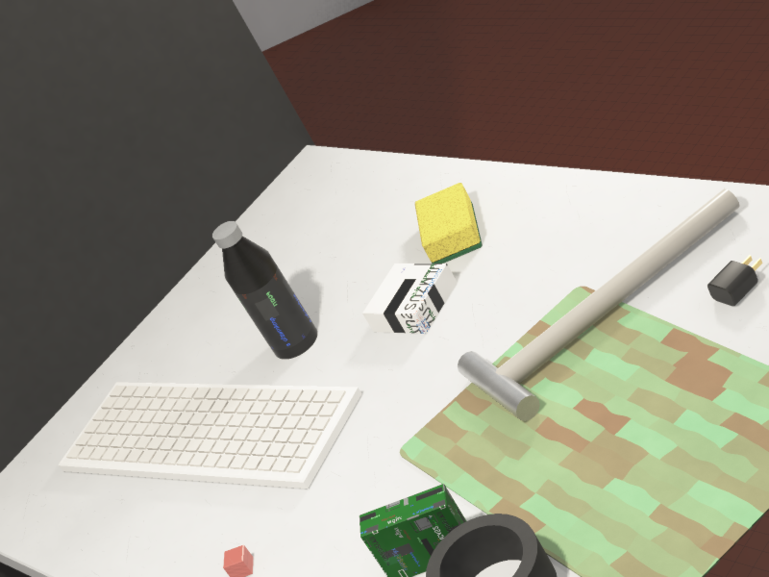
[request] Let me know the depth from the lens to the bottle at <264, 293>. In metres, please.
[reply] 1.63 m
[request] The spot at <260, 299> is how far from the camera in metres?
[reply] 1.64 m
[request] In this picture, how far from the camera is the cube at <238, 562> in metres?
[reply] 1.44 m
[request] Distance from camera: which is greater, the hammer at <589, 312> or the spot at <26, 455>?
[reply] The spot at <26, 455>
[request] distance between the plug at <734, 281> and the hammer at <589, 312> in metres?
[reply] 0.15 m
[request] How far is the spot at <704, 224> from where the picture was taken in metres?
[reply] 1.51 m
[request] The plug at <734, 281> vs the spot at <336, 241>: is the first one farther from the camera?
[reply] No
